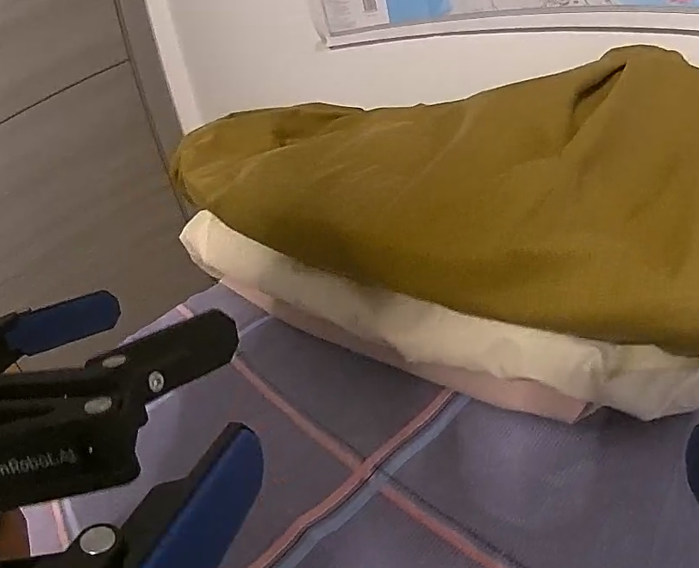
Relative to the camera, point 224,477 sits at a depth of 3.7 inches.
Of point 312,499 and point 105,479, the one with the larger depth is point 312,499.
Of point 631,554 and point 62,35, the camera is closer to point 631,554.
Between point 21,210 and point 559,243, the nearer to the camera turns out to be point 559,243.
